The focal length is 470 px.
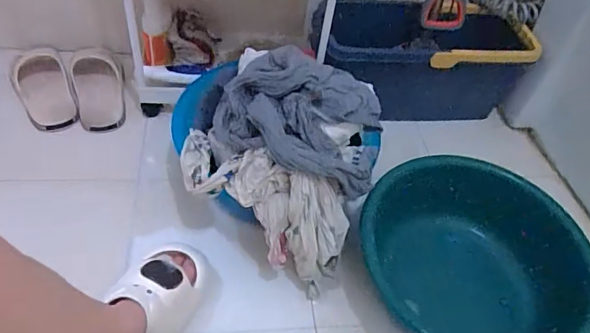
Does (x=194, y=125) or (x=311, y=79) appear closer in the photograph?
(x=311, y=79)

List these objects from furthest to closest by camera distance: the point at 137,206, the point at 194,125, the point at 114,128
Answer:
the point at 114,128 → the point at 137,206 → the point at 194,125

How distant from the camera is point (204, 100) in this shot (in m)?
0.805

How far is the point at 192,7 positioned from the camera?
95.2 centimetres

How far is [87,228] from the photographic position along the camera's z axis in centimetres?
82.6

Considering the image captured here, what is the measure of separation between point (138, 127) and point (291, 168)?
0.433 m

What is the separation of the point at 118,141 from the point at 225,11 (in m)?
0.346

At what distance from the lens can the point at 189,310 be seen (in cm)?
69.7

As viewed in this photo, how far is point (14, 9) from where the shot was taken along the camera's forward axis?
1.095m

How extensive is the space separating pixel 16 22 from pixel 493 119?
1148 millimetres

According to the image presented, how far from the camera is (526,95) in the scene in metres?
1.024

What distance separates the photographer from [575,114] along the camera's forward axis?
39.37 inches

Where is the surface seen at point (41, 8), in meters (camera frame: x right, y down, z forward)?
(-0.599, -0.373, 1.103)

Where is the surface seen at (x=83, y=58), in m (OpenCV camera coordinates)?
(-0.466, -0.238, 1.028)

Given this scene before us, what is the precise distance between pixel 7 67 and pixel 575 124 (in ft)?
4.068

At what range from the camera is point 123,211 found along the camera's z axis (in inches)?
33.46

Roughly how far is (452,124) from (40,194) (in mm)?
867

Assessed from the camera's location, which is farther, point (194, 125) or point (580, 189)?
point (580, 189)

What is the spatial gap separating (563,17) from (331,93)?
57.0 cm

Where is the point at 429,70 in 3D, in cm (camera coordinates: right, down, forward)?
(28.7, -20.5, 100.0)

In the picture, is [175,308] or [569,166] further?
[569,166]

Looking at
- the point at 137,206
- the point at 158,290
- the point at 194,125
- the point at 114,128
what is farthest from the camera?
the point at 114,128

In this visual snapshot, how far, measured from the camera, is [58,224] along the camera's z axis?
826 millimetres
